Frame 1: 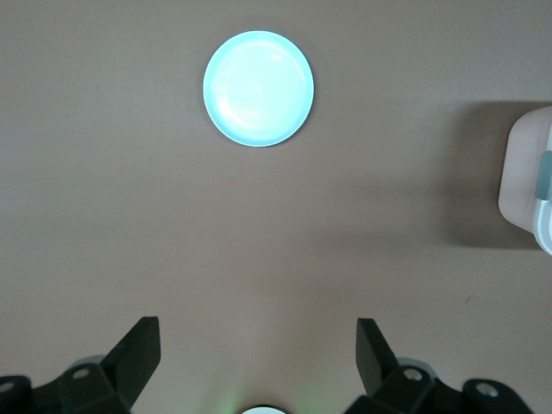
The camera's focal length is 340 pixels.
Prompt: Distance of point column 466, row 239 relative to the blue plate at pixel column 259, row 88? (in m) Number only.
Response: 0.460

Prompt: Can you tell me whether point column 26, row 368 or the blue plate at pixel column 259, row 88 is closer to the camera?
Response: blue plate at pixel column 259, row 88

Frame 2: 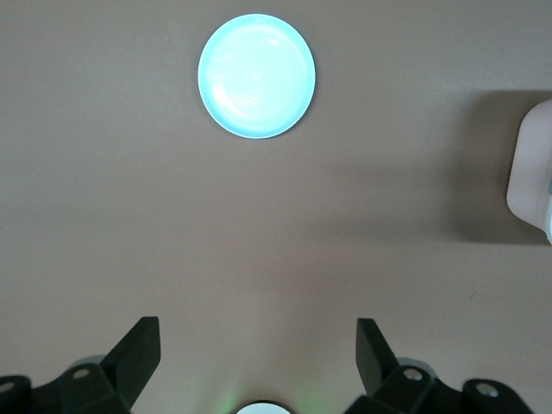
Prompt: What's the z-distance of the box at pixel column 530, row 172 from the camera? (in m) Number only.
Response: 0.494

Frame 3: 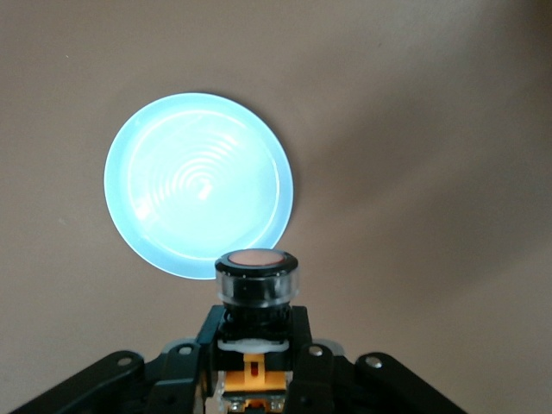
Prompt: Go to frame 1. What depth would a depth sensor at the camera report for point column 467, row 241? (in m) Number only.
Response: 0.610

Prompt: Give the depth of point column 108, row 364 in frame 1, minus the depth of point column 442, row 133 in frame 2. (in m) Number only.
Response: -0.434

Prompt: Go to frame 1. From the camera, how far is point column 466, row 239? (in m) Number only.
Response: 0.609

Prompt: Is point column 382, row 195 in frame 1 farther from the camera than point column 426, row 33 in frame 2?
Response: yes

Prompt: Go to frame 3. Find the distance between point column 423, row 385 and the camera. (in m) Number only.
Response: 0.099

